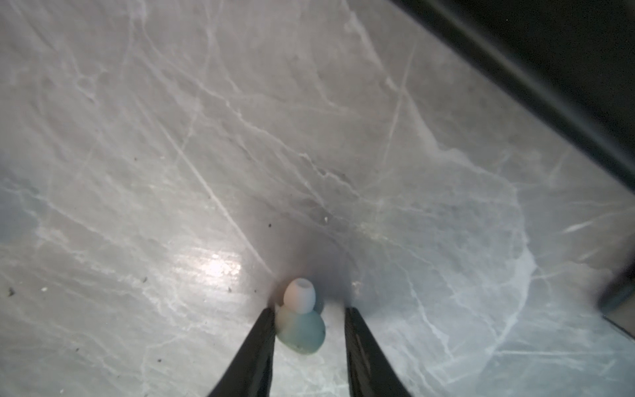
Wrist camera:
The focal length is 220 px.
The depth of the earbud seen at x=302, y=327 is 86 millimetres.
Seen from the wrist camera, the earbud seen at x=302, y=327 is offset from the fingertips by 2 millimetres to the left.
